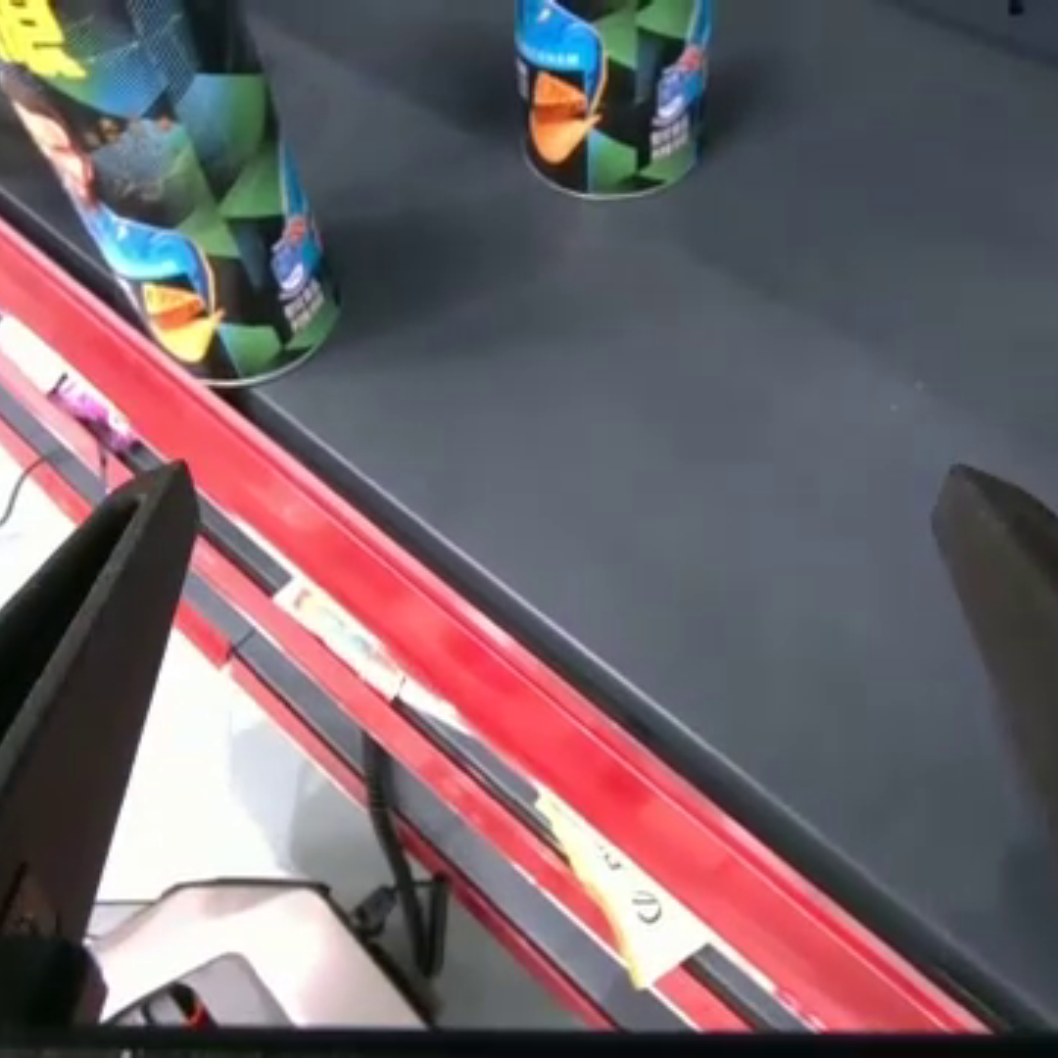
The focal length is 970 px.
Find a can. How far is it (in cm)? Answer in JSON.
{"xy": [133, 83], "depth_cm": 21.2}
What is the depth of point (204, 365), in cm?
29.8
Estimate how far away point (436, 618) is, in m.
0.273
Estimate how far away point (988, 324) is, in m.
0.290
